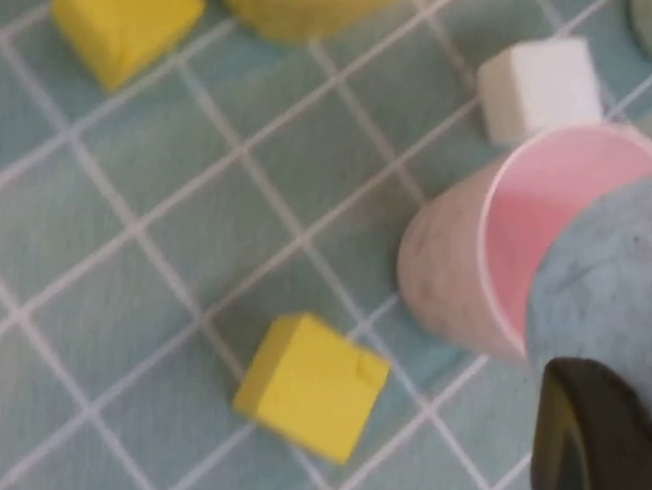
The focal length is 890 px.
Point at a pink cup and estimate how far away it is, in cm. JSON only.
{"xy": [472, 247], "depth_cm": 26.9}
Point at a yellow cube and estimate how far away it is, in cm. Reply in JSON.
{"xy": [313, 383], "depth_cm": 28.8}
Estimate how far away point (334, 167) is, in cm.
34.0
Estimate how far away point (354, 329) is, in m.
0.33
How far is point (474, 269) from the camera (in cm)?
26.9
